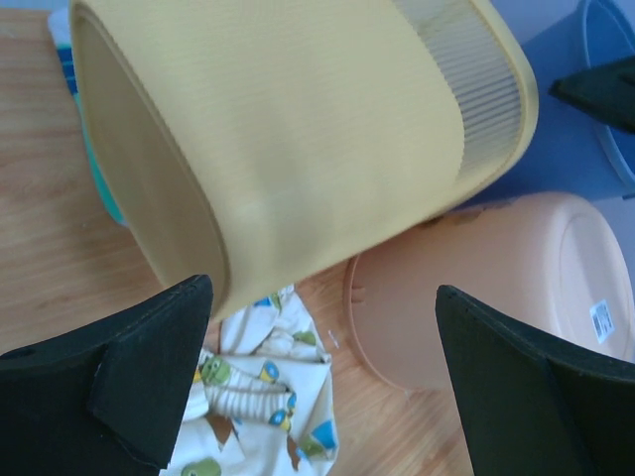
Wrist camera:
Along the camera's viewing axis, pixel (619, 278) is 40.0 cm out.
The camera depth at pixel (591, 413) is 6.2 cm.
Measured from the camera, pixel (266, 123) is 20.0 cm away.
